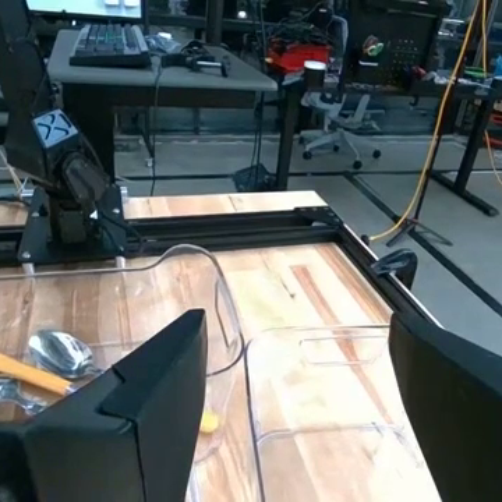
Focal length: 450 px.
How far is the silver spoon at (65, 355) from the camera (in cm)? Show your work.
True span ≈ 3.8 cm
Opposite edges: (57, 374), (73, 338)
Span in pixels = sqrt((73 - 57)^2 + (374 - 338)^2) = 39 px
Depth = focal length * true span / span in pixels = 450 * 3.8 / 39 = 43.8 cm
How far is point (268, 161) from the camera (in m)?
3.125
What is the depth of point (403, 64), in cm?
214.7
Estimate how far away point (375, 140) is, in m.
3.823
